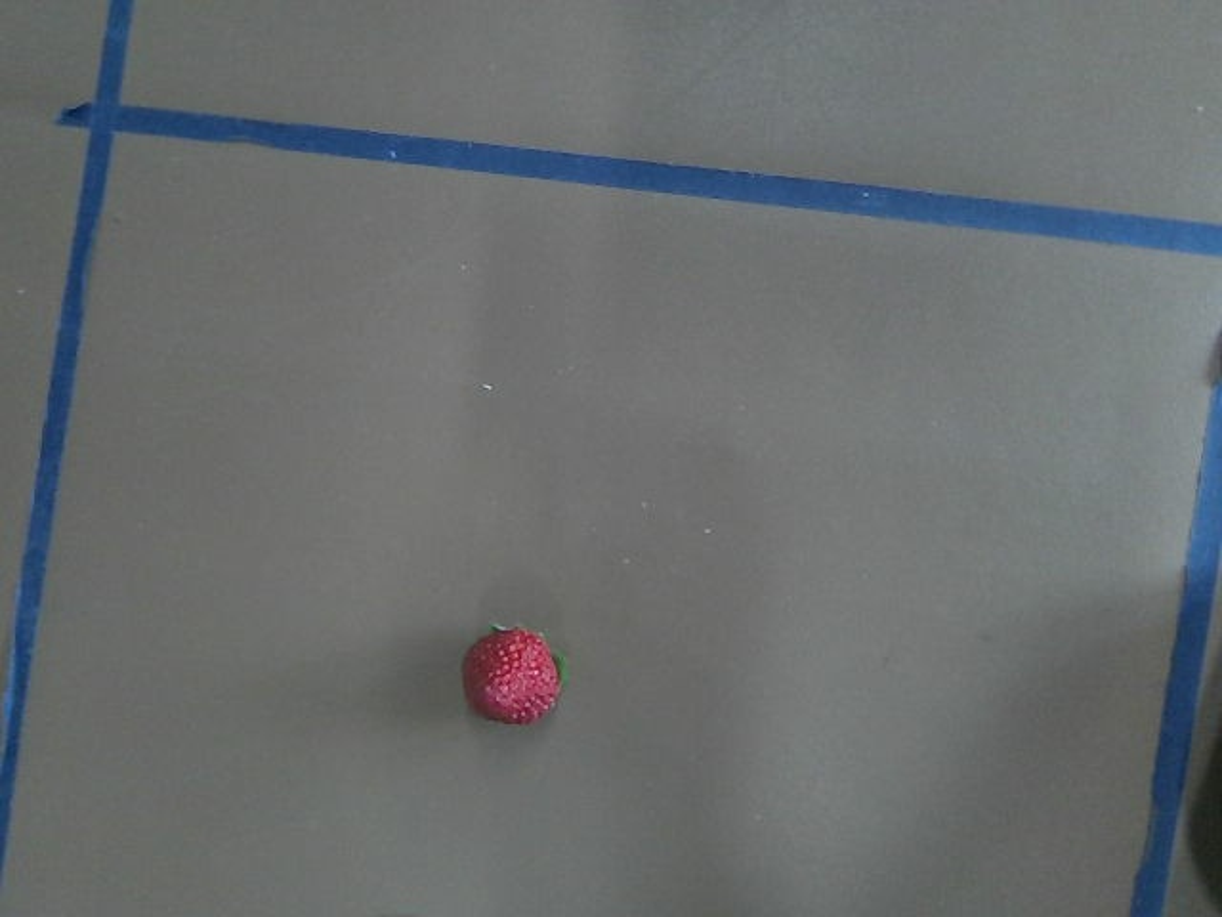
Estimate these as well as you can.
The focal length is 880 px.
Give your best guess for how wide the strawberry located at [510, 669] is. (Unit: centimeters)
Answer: About 3.2 cm across.
